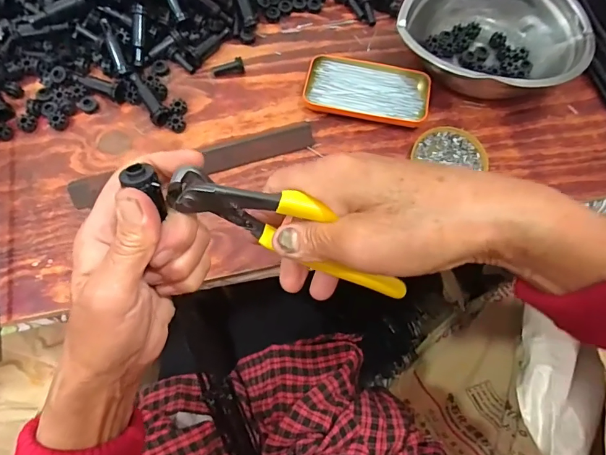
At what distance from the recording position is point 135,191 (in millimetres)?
217

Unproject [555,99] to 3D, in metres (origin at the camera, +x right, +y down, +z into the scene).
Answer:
(0.315, -0.159, 0.524)

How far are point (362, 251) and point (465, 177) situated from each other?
0.055 meters

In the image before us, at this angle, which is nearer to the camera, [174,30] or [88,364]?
[88,364]

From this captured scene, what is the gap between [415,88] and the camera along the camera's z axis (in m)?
0.505

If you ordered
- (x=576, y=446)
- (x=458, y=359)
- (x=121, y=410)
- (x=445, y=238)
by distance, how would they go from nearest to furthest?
(x=445, y=238), (x=121, y=410), (x=576, y=446), (x=458, y=359)

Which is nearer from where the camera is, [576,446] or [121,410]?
[121,410]

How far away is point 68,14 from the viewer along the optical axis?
49.4 cm

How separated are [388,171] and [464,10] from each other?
1.491 feet

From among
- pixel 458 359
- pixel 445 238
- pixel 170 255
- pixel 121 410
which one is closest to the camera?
pixel 445 238

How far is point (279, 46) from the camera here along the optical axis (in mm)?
537

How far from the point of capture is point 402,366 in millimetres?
1066

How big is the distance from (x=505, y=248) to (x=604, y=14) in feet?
1.820

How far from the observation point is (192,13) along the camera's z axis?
20.12 inches

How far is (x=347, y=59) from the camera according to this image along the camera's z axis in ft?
1.742

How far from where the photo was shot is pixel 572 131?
1.672 ft

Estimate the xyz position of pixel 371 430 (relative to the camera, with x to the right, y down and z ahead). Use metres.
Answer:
(0.079, 0.236, 0.487)

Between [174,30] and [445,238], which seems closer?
[445,238]

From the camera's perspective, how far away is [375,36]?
0.550 m

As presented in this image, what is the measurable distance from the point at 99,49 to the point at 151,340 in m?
0.399

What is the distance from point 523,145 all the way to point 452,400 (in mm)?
698

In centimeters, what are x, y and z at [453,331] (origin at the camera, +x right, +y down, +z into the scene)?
(34.8, 24.1, 96.8)

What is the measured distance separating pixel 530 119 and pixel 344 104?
23.0 cm
